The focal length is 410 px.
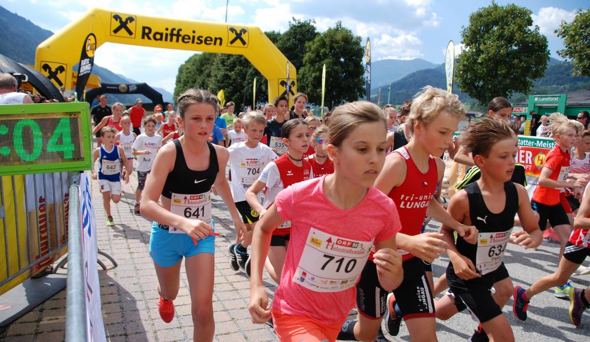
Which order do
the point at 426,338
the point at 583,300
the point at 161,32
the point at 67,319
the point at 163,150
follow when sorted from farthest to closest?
the point at 161,32 → the point at 583,300 → the point at 163,150 → the point at 426,338 → the point at 67,319

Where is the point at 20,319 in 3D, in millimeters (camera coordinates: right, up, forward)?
(-2494, -1356, 3709)

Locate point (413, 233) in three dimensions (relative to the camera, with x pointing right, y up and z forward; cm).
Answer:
(85, -45, 290)

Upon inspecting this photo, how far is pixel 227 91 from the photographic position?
5444 cm

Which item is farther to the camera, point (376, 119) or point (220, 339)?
point (220, 339)

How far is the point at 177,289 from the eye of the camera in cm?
330

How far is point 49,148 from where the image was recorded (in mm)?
2936

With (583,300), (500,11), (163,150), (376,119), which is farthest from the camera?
(500,11)

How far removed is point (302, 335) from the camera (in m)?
1.96

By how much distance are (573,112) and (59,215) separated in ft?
150

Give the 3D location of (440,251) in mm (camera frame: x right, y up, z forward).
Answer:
(711, -394, 1992)

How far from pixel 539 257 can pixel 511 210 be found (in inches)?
159

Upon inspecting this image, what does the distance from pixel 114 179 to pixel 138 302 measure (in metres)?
3.91

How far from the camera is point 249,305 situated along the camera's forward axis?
1.92 metres

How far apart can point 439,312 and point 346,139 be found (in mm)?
1974

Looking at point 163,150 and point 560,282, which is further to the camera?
point 560,282

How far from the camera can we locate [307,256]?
2105 mm

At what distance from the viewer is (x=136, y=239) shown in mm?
6441

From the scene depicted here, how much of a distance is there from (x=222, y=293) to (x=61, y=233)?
1775 millimetres

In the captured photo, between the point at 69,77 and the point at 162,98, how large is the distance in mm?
31212

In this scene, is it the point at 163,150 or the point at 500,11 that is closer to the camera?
the point at 163,150

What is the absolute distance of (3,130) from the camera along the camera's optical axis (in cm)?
277

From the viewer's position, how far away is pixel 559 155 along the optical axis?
5.39m
